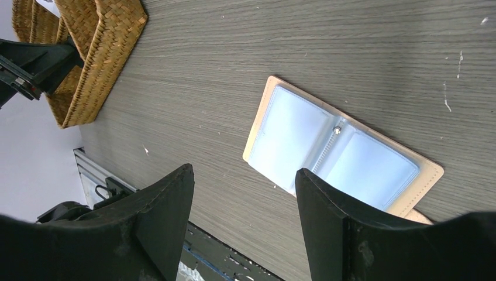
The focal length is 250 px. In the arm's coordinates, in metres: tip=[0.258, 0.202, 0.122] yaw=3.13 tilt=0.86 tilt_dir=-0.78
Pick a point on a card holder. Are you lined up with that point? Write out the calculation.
Card holder: at (305, 136)
Where the gripper would land if lowered vertically: (318, 133)
Offset right in the image ≈ -0.012 m
Offset up in the image ≈ -0.004 m
Image right, in the arm's axes = (cos(yaw), sin(yaw)) = (cos(3.13), sin(3.13)) = (-1.000, 0.012)
Image up, in the arm's axes = (-sin(yaw), cos(yaw)) = (-0.012, -1.000)
Move = offset right × image right + offset up × image up = -0.012 × (-1.000, 0.012) + (-0.004) × (-0.012, -1.000) = (0.012, 0.004) m
Goal = tip + move = (0.258, 0.202) + (0.012, 0.004) = (0.270, 0.206) m
Length of the move = √(0.012² + 0.004²) = 0.013 m
Lined up (within 0.02 m)? 0.013 < 0.02, so yes
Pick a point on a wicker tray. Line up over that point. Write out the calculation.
Wicker tray: at (102, 23)
Where the gripper would land if lowered vertically: (318, 133)
Offset right in the image ≈ -0.262 m
Offset up in the image ≈ 0.102 m
Image right, in the arm's axes = (cos(yaw), sin(yaw)) = (cos(3.13), sin(3.13)) = (-1.000, 0.012)
Image up, in the arm's axes = (-sin(yaw), cos(yaw)) = (-0.012, -1.000)
Move = offset right × image right + offset up × image up = -0.262 × (-1.000, 0.012) + 0.102 × (-0.012, -1.000) = (0.261, -0.105) m
Goal = tip + move = (0.258, 0.202) + (0.261, -0.105) = (0.519, 0.097) m
Length of the move = √(0.261² + (-0.105)²) = 0.281 m
Lined up before the move (within 0.02 m)? 0.281 ≥ 0.02, so no
